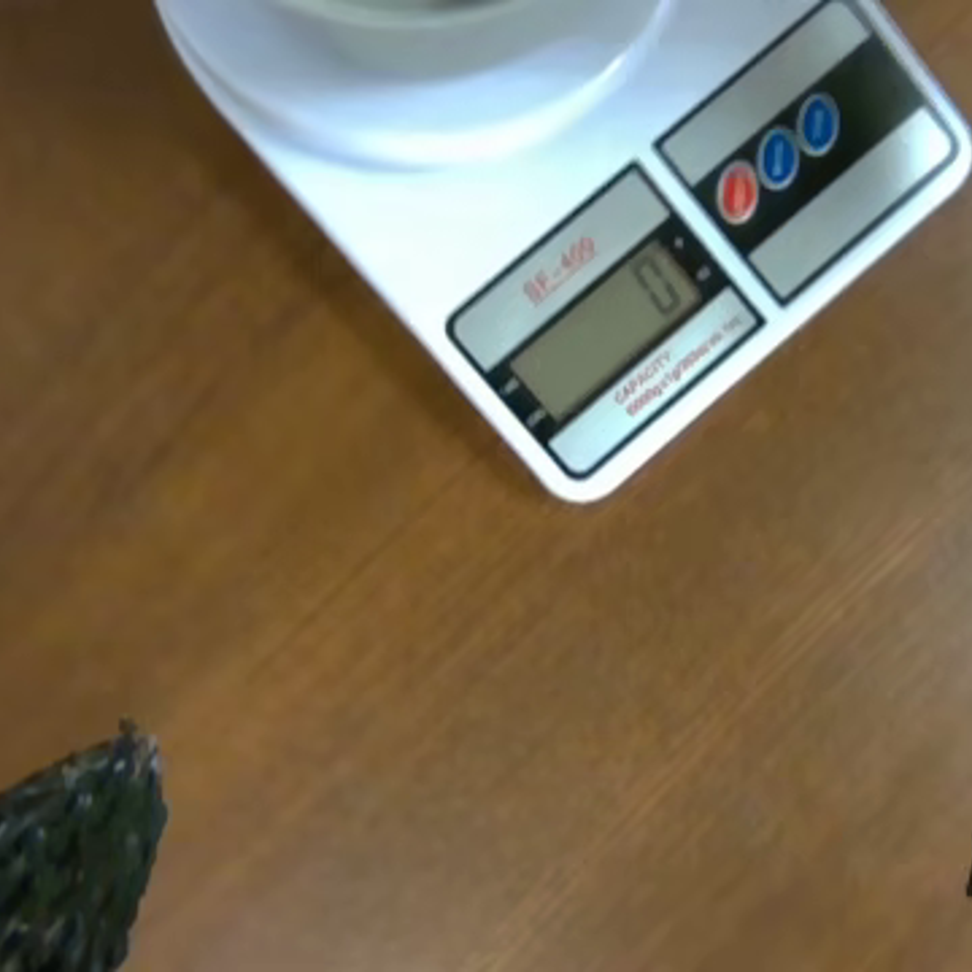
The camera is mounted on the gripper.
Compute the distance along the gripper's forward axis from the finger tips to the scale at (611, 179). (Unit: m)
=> 0.172
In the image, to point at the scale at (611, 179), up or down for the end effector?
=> up
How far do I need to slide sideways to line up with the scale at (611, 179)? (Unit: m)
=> 0.007 to the right
